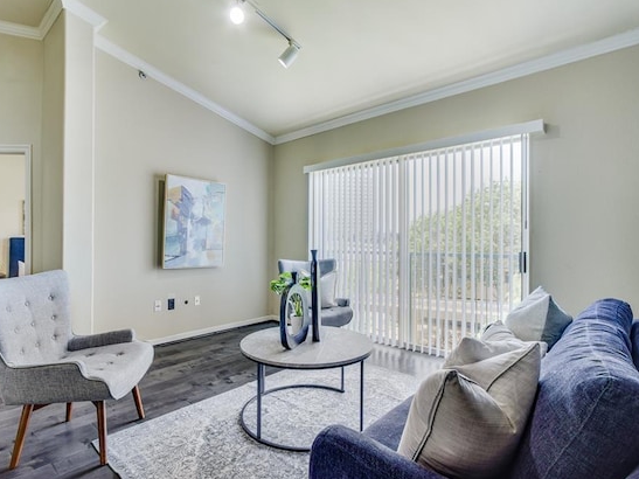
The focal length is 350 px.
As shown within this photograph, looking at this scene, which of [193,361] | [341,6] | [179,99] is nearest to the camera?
[341,6]

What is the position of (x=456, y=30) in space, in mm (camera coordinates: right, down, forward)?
(1028, -1573, 2671)

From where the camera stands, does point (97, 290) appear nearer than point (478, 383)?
No

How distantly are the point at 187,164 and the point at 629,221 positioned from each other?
411 cm

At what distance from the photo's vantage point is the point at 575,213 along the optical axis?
280cm

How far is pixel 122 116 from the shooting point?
351 cm

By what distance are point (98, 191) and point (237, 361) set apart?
210 cm

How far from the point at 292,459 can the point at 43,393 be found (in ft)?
4.29

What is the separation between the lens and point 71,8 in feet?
9.49

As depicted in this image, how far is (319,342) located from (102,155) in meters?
2.79

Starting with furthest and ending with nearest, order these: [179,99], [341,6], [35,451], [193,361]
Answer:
[179,99] > [193,361] > [341,6] > [35,451]

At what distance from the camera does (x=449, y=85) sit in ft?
11.1

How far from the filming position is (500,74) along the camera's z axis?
311 cm

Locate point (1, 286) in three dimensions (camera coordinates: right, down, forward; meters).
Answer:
(-1.79, 0.26, 1.96)

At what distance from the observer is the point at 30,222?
3198 mm

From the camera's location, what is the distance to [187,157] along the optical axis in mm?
4072

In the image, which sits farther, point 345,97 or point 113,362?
point 345,97

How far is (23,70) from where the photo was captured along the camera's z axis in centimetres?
322

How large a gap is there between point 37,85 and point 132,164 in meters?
1.03

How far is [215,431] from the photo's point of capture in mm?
2108

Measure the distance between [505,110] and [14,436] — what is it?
14.0 feet

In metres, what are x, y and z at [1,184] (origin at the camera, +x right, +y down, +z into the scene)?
(-5.39, -0.94, 5.91)

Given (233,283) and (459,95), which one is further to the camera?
(233,283)
